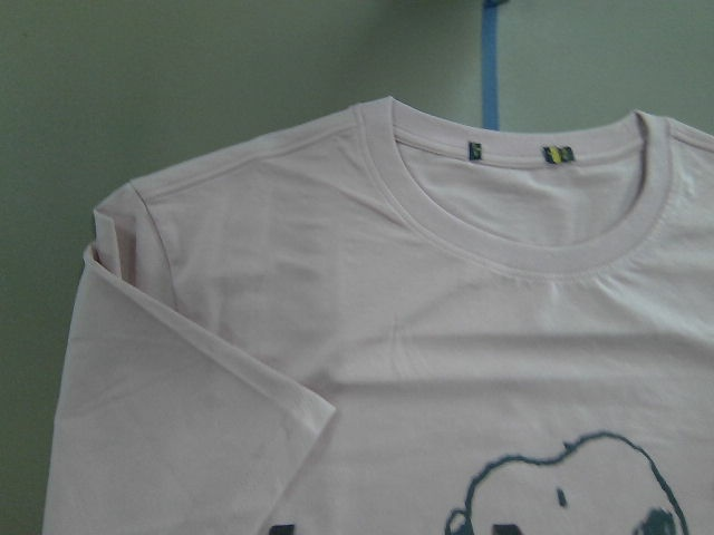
Q: distance from camera to pixel 157,21 (centimetres)?
A: 31.1 cm.
Q: Determine whether pixel 162,159 is located at a distance greater than 10 cm from the camera. Yes or no?
A: Yes.
Q: what is distance of the ribbed collar near 513,262 to the camera
(Unit: centimetres)
A: 28.7 cm.
Q: Camera distance of pixel 196,417 (centimetres)?
A: 24.7 cm.
Q: Pixel 679,80 closer than pixel 165,389? Yes or no?
A: No.
Q: What depth does the camera see pixel 580,272 at (centimetres)?
A: 28.9 cm.
Q: distance from camera to pixel 288,333 (centimetres)?
A: 26.3 cm.
